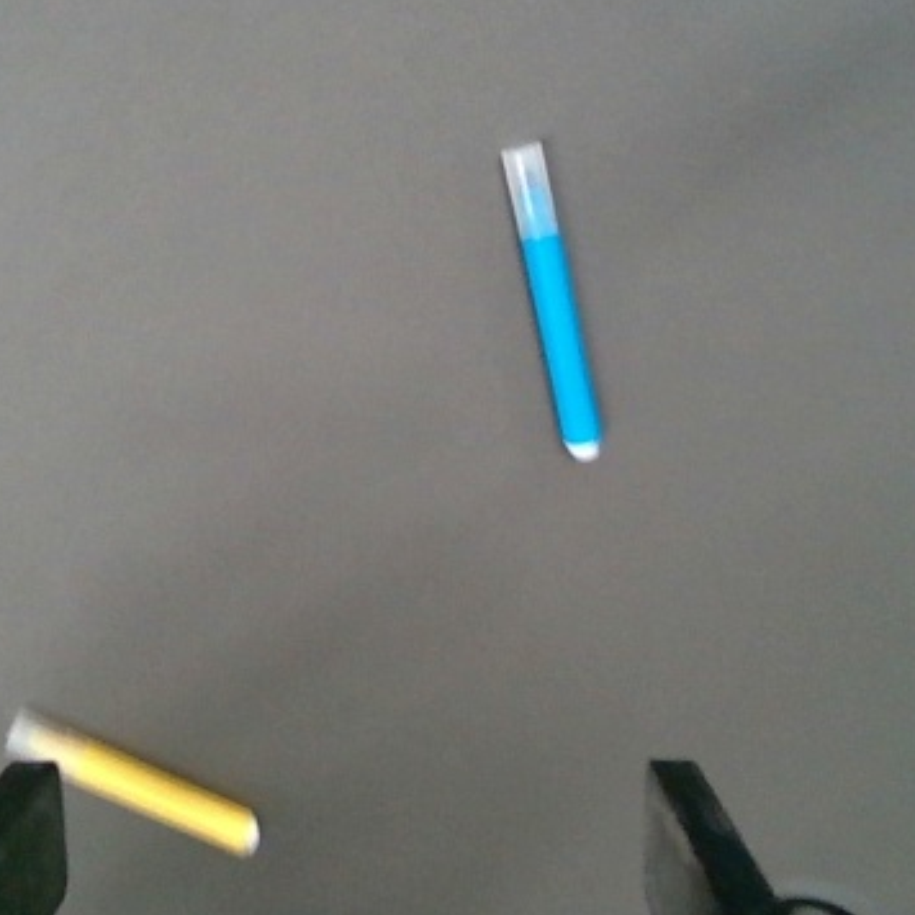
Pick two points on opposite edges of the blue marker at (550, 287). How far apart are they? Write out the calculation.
True span: about 13.5 cm
Endpoints: (521, 148), (588, 460)
Apparent span = sqrt((588 - 521)^2 + (460 - 148)^2) = 319 px
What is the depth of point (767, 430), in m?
0.442
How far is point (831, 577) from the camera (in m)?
0.477
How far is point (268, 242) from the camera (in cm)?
39.0
